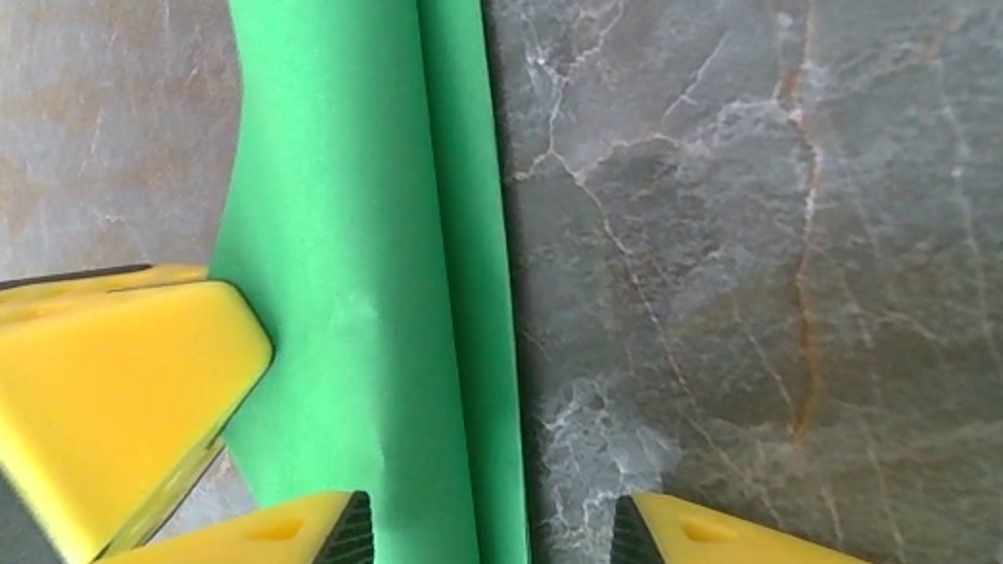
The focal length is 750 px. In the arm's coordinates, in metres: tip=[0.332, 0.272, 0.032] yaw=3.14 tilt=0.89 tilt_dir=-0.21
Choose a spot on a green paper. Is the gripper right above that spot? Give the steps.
Green paper: at (336, 248)
Where the gripper would land: (581, 478)
Error right in the image ~ -0.024 m
Error up in the image ~ 0.032 m
Image right, in the arm's axes = (cos(yaw), sin(yaw)) = (cos(3.14), sin(3.14)) = (-1.000, 0.002)
Image up, in the arm's axes = (-sin(yaw), cos(yaw)) = (-0.002, -1.000)
Move = error right * image right + error up * image up = -0.024 * (-1.000, 0.002) + 0.032 * (-0.002, -1.000) = (0.024, -0.032) m
Goal = tip + move = (0.332, 0.272) + (0.024, -0.032) = (0.356, 0.240) m
Distance to move = sqrt(0.024**2 + (-0.032)**2) = 0.040 m
Lined up (within 0.02 m)? 0.040 >= 0.02, so no
